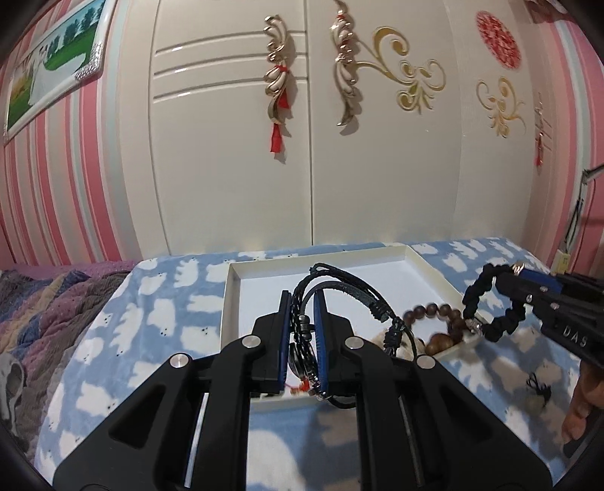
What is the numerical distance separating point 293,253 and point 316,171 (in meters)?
0.167

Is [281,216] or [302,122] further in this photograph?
[281,216]

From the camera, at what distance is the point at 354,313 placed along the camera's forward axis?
1.008 ft

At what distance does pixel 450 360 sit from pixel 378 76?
0.497m

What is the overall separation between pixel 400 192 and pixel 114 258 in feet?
4.652

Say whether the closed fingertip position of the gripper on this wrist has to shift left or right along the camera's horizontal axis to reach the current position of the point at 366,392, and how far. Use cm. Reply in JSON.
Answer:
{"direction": "right", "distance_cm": 1.8}

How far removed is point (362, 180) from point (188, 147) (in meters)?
0.347

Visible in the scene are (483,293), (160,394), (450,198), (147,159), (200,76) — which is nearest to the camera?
(160,394)

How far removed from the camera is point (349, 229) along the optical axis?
0.488 meters

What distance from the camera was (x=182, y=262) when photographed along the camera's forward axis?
0.418 meters

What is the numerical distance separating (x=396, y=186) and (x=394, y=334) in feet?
1.373

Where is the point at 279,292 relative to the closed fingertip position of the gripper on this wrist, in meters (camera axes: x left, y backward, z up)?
(0.034, -0.221, -0.044)

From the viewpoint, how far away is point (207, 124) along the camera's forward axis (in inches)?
14.37

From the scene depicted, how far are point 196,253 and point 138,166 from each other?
227 millimetres

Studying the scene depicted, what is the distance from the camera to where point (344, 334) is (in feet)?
0.274

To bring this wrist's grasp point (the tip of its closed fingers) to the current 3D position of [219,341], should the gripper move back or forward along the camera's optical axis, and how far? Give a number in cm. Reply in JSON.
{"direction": "forward", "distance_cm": 12.7}

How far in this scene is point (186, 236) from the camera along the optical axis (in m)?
0.447

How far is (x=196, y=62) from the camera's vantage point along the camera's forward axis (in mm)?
307

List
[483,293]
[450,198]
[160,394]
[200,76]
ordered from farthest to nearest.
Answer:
[450,198]
[200,76]
[483,293]
[160,394]

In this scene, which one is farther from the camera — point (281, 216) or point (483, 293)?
point (281, 216)

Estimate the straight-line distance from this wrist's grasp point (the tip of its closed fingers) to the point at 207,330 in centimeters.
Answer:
20.5

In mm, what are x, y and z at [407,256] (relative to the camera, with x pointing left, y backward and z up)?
(-204, -417, -29)

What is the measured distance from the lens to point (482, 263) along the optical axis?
0.400 meters

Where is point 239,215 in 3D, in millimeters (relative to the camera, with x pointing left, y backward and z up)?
(123, -446, 50)

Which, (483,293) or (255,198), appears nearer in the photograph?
(483,293)

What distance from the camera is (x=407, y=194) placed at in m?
0.475

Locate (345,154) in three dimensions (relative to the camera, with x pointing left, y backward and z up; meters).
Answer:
(-0.084, -0.420, 0.166)
